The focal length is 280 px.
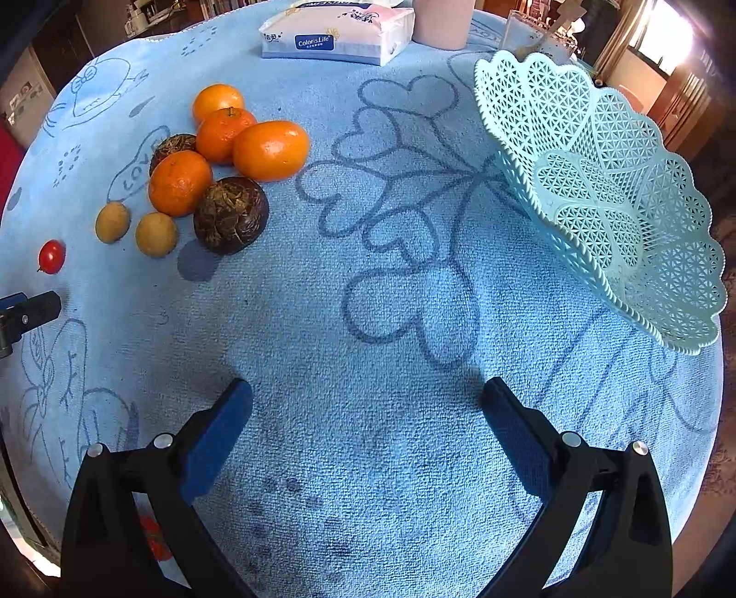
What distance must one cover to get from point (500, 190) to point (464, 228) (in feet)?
0.129

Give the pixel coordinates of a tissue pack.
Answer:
[336, 37]

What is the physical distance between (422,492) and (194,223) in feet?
0.537

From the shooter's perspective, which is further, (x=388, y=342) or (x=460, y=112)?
(x=460, y=112)

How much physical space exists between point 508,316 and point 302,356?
9.3cm

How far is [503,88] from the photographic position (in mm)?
126

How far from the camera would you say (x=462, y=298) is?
0.121m

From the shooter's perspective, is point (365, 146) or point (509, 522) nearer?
point (509, 522)

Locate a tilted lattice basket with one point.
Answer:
(597, 193)

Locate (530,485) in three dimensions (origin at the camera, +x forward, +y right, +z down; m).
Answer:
(0.064, 0.052, 0.058)

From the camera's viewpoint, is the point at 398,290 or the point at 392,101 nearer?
the point at 398,290

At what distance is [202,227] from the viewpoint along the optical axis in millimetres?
116

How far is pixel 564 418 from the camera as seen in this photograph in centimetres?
10.4

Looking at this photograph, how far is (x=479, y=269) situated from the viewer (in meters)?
0.125

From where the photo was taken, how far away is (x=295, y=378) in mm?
113

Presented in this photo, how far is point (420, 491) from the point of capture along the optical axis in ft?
0.322

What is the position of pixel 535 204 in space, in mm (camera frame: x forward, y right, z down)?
(83, 61, -34)

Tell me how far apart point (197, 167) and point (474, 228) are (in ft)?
0.493

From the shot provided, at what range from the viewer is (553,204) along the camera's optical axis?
5.42 inches
